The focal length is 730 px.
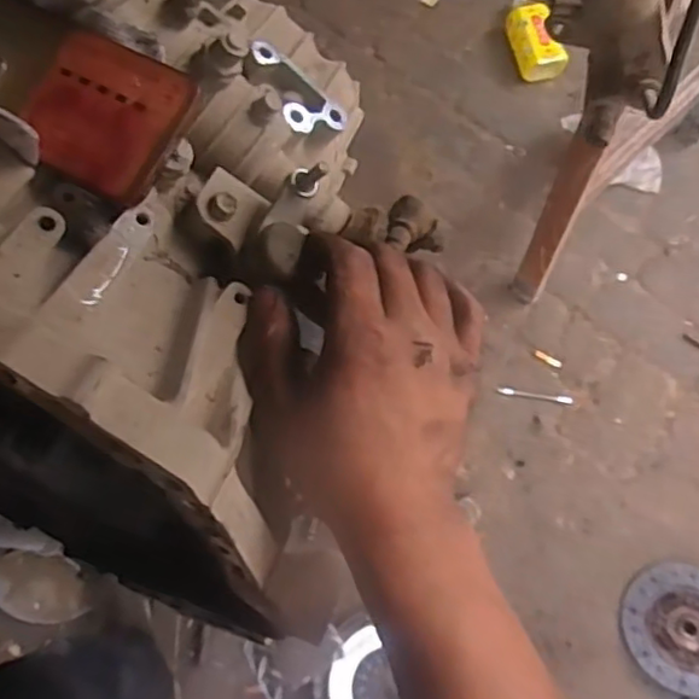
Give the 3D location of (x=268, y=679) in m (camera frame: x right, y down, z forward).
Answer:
(-0.112, 0.435, 0.997)

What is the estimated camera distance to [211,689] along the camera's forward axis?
1293 mm

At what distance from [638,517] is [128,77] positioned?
1.35 meters

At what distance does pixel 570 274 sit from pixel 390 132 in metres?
0.48

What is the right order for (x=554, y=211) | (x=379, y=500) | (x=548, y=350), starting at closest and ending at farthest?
1. (x=379, y=500)
2. (x=554, y=211)
3. (x=548, y=350)

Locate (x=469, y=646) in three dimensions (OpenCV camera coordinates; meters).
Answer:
(0.049, 0.125, 0.329)

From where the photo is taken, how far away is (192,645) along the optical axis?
1289 mm

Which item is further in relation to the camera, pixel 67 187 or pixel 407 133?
pixel 407 133

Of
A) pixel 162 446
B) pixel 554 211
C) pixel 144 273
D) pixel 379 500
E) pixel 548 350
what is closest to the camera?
pixel 162 446

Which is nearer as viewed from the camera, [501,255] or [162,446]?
[162,446]

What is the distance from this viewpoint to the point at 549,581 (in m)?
1.41

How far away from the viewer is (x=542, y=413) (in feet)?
4.77

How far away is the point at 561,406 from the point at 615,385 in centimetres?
11.4

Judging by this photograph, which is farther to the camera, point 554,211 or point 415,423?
point 554,211

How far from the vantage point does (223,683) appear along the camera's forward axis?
130.1cm

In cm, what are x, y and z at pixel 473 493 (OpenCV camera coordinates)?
(21.0, 24.6, 133.6)

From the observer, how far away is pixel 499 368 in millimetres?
1493

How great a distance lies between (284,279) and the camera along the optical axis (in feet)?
1.24

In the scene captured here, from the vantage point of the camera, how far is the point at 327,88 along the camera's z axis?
53.3 cm

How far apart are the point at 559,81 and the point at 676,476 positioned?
850 mm

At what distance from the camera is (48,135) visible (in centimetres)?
35.1

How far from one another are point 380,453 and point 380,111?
1.33 metres

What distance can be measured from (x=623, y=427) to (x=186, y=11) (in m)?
1.29
